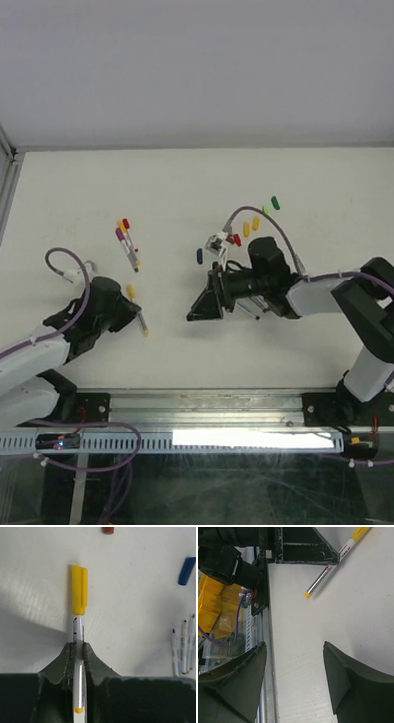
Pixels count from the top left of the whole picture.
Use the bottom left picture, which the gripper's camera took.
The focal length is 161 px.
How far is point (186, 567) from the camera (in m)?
0.230
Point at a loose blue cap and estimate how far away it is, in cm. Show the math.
Location: (187, 571)
Endpoints: (180, 584), (192, 556)
Span in the image = √((192 − 180)² + (584 − 556)²) = 30 px
Actual span ≈ 4.1 cm
Distance = focal length × actual span / span in the image = 161 × 4.1 / 30 = 22.0 cm
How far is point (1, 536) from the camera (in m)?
0.103
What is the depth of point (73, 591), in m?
0.132
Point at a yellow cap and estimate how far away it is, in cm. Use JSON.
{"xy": [79, 590], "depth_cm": 13.0}
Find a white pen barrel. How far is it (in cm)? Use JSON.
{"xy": [78, 631], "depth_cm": 13.8}
